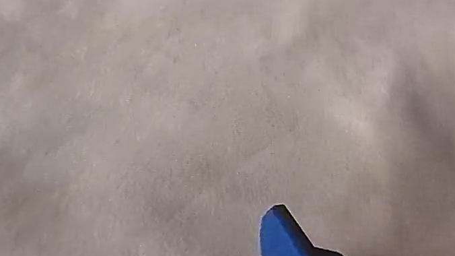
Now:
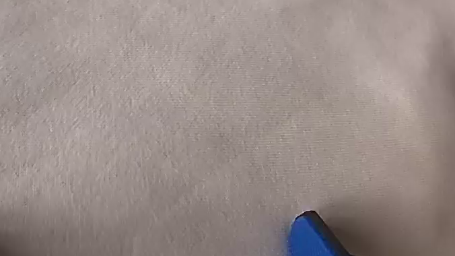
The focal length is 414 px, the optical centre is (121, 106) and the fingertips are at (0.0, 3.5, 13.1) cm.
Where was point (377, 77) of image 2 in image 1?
[342, 109]
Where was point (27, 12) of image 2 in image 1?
[52, 66]
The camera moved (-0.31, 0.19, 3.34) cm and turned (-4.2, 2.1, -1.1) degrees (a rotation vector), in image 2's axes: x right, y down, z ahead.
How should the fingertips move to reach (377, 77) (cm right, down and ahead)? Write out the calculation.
Same point in image 1: (342, 109)
Lens distortion: too large to triangulate
Depth ≈ 12.4 cm
Right of the camera ≈ 8.9 cm
Down from the camera ≈ -1.0 cm
Offset = (right, down, depth) - fingertips = (8.9, -1.0, 12.4) - (0.0, 3.5, 13.1) = (8.9, -4.5, -0.7) cm
Is that point where the fingertips would close? no
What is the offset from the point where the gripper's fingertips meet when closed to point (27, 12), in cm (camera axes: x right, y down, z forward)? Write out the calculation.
Same point in image 1: (52, 66)
Lens distortion: too large to triangulate
Depth ≈ 13.6 cm
Right of the camera ≈ -3.2 cm
Down from the camera ≈ -3.2 cm
Offset = (right, down, depth) - fingertips = (-3.2, -3.2, 13.6) - (0.0, 3.5, 13.1) = (-3.2, -6.7, 0.5) cm
Is that point where the fingertips would close? no
